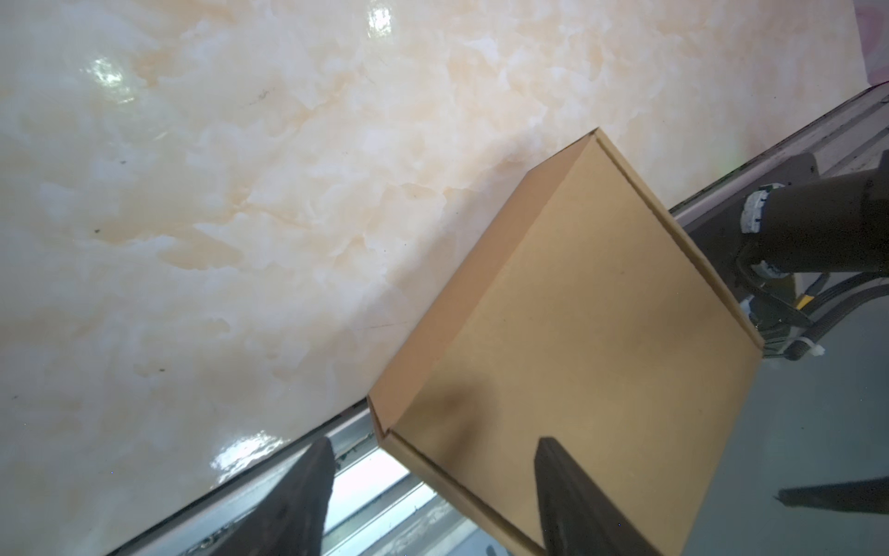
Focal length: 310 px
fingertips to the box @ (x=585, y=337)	7.9 cm
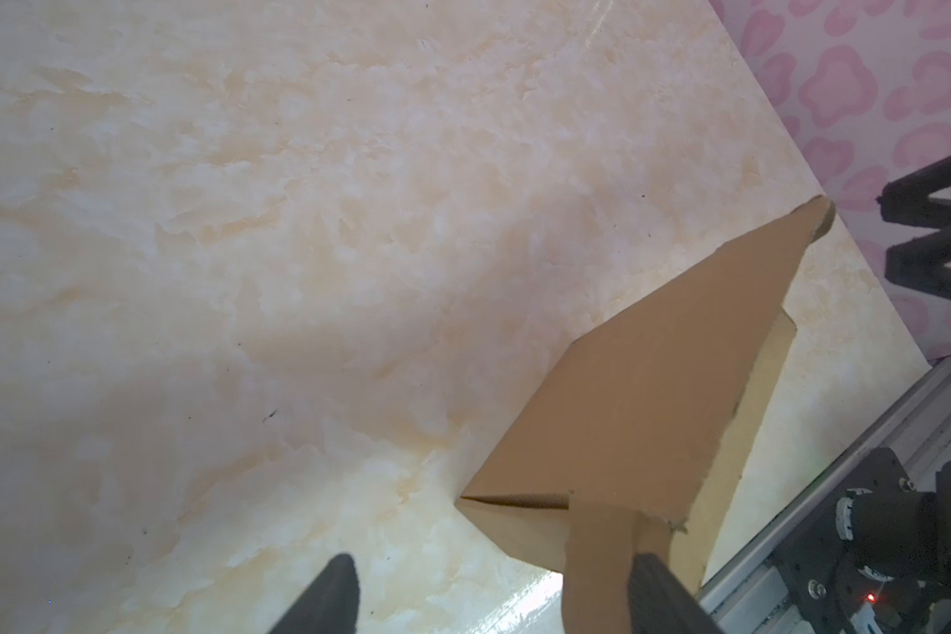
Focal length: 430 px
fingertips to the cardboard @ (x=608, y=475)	6.4 cm
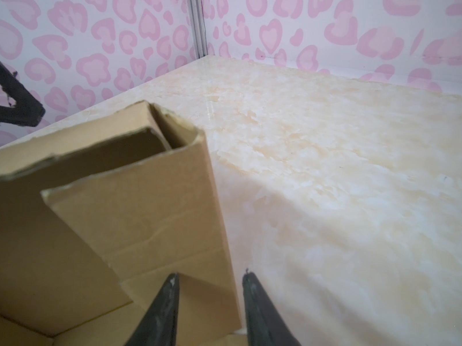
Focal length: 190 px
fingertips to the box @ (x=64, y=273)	10.5 cm
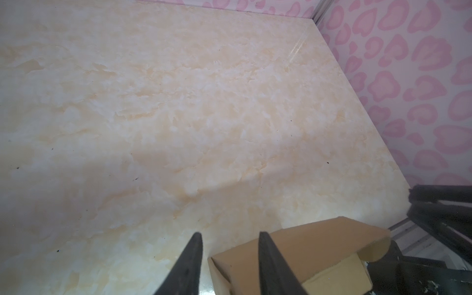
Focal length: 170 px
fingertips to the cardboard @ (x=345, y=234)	14.1 cm
